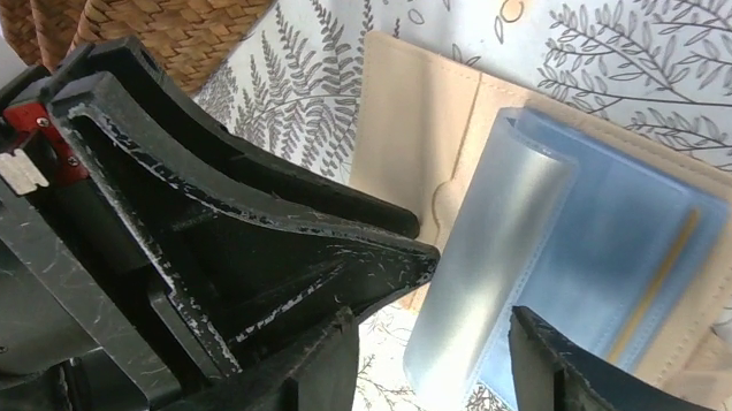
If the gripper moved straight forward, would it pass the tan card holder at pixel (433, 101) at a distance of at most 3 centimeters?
Yes
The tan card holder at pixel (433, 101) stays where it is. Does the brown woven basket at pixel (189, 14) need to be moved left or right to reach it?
right
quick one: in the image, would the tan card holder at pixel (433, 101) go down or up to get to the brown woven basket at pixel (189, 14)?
up
